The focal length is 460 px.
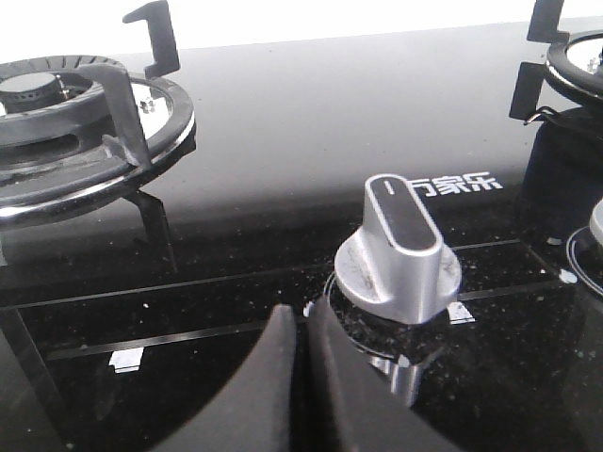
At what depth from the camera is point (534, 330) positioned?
15.4 centimetres

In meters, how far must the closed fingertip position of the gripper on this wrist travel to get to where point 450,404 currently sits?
0.051

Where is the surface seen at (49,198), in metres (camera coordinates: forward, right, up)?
(0.230, -0.124, 0.004)

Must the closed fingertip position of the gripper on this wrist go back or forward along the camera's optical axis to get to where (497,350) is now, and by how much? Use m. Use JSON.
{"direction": "forward", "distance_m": 0.031}

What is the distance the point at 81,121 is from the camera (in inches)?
10.20

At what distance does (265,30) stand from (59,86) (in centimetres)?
30.5

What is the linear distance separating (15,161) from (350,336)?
0.209 metres

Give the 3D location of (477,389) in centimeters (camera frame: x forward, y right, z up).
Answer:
(13.6, 5.1, -5.3)

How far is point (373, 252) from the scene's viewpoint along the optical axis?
153 millimetres

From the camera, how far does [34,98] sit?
0.894 feet

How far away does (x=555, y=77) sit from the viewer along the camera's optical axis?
12.95 inches

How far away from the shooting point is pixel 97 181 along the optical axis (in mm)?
238

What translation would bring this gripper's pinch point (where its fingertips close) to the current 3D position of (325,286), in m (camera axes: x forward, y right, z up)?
(0.058, 0.009, 0.003)

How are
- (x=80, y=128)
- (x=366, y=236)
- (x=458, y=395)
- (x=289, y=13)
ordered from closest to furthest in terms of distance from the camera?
(x=458, y=395) < (x=366, y=236) < (x=80, y=128) < (x=289, y=13)

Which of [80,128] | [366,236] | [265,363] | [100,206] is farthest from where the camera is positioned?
[80,128]

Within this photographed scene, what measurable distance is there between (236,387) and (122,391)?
3.28 inches

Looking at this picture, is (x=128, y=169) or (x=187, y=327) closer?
(x=187, y=327)

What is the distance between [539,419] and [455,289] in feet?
0.135

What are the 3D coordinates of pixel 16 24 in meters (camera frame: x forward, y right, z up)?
(0.496, -0.303, 0.193)

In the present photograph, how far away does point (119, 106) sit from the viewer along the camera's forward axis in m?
0.220

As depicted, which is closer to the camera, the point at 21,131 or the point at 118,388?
the point at 118,388

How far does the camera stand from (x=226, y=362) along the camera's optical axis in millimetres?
149

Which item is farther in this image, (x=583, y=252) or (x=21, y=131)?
(x=21, y=131)

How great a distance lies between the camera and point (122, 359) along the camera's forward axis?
15.3cm

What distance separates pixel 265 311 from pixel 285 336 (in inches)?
2.91

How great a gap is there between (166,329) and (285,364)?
0.093 metres

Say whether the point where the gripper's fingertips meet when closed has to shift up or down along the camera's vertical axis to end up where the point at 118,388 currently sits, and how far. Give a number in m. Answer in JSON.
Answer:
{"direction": "down", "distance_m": 0.022}
